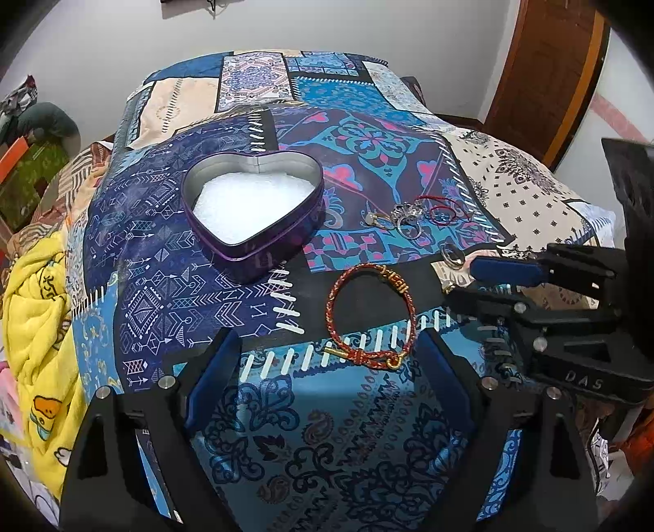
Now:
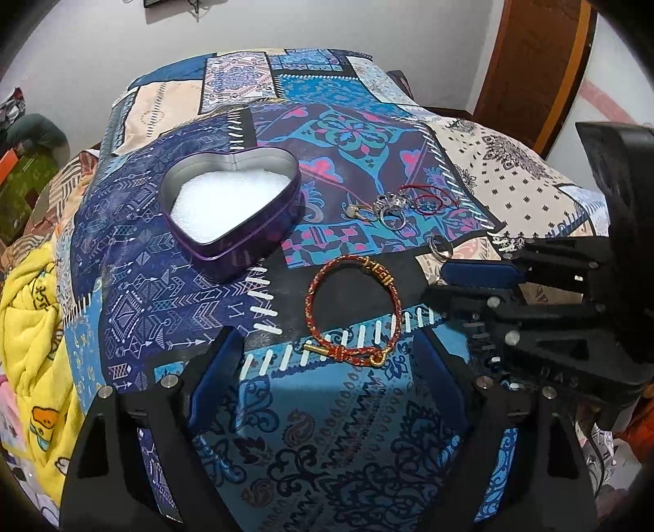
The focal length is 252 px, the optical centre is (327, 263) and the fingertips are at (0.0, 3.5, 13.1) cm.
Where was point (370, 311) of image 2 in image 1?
[387, 316]
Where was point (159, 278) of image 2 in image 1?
[179, 276]
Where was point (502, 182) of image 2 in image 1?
[514, 196]
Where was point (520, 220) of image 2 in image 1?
[529, 234]
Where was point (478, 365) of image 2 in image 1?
[488, 369]
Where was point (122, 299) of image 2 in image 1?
[140, 294]
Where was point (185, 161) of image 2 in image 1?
[208, 160]
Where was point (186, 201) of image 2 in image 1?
[208, 201]
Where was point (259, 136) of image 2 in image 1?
[280, 139]
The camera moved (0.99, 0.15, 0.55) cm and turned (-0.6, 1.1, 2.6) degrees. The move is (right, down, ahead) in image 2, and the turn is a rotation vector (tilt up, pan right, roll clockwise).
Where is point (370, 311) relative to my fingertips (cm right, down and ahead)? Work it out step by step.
Same point in image 1: (387, 316)
Lens distortion: too large to triangulate
Depth ≈ 13.9 cm
Right of the camera = (x − centre x) × depth ÷ focal length = (370 − 327) × 13.9 ÷ 252 = 2.4 cm
Down from the camera = (y − centre y) × depth ÷ focal length = (311 − 263) × 13.9 ÷ 252 = 2.6 cm
Offset = (right, down, depth) − fingertips = (2.4, 2.6, 13.9) − (0.0, 3.5, 13.1) = (2.4, -0.9, 0.8) cm
If I closed now, would that point be between the fingertips? maybe
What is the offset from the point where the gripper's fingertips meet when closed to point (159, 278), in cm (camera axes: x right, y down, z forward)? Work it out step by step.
Same point in image 1: (179, 276)
Lens distortion: too large to triangulate
Depth ≈ 13.7 cm
Right of the camera ≈ -11.0 cm
Down from the camera ≈ 1.0 cm
Offset = (right, down, depth) − fingertips = (-11.0, 1.0, 13.7) − (0.0, 3.5, 13.1) = (-11.0, -2.5, 0.6) cm
If I closed now, would that point be between the fingertips? no
